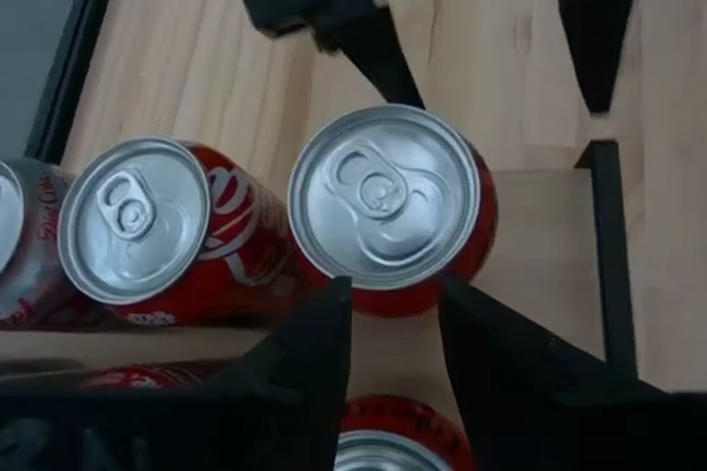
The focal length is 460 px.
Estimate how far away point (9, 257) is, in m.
0.145
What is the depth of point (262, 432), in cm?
3.9
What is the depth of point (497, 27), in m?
0.423
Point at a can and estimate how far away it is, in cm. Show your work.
Position in the image: (389, 205)
Edge pixels: (371, 107), (416, 314)
Apparent size = sqrt((416 - 371)^2 + (314 - 107)^2) = 212 px
Actual size ≈ 6.8 cm
Depth = focal length * actual size / apparent size = 460 * 6.8 / 212 = 14.8 cm
